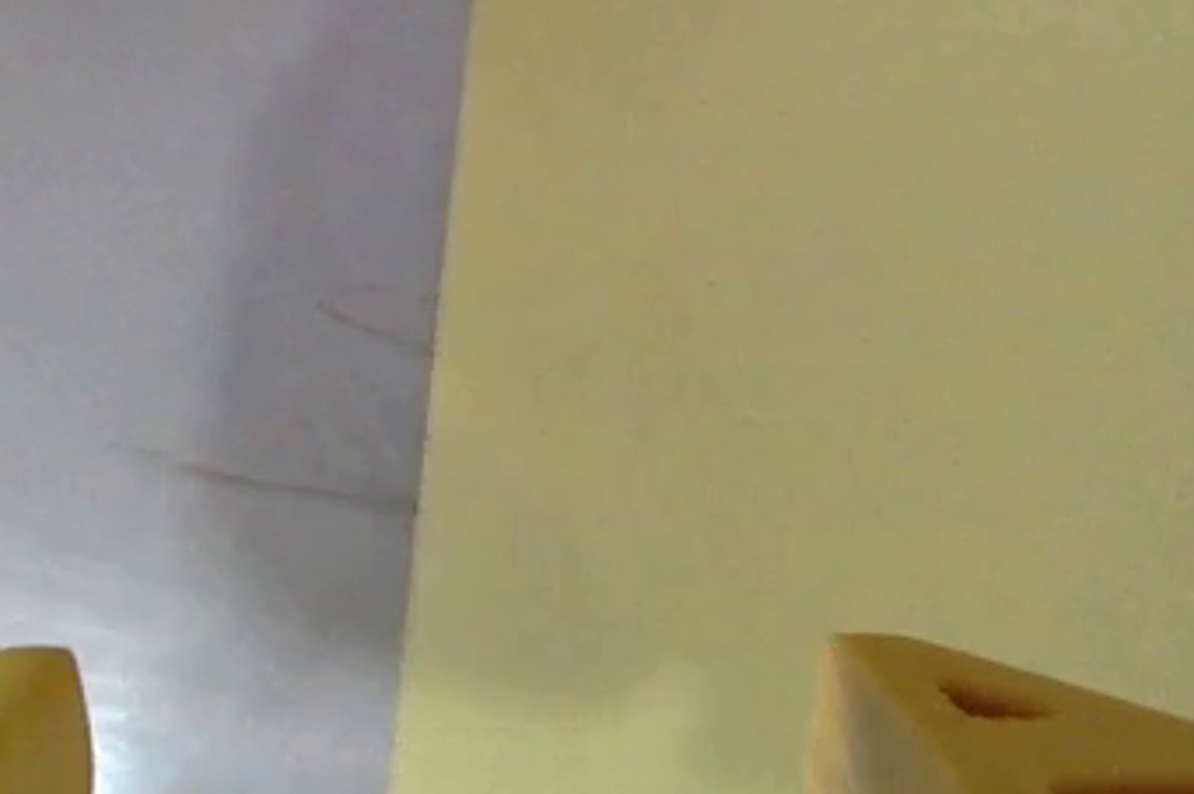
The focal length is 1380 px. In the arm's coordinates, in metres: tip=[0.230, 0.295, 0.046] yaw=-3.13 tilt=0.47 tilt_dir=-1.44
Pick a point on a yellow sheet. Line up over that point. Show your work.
Yellow sheet: at (1006, 239)
Going straight down, the gripper lands at: (469, 581)
Error right in the image ≈ 0.048 m
Error up in the image ≈ 0.031 m
Image right, in the arm's axes = (cos(yaw), sin(yaw)) = (cos(-3.13), sin(-3.13)) = (-1.000, -0.012)
Image up, in the arm's axes = (-sin(yaw), cos(yaw)) = (0.012, -1.000)
Move = error right * image right + error up * image up = 0.048 * (-1.000, -0.012) + 0.031 * (0.012, -1.000) = (-0.048, -0.032) m
New position = tip + move = (0.230, 0.295) + (-0.048, -0.032) = (0.182, 0.263) m
Distance to move = sqrt((-0.048)^2 + (-0.032)^2) = 0.058 m
Lined up before the move (within 0.02 m)? 0.058 >= 0.02, so no
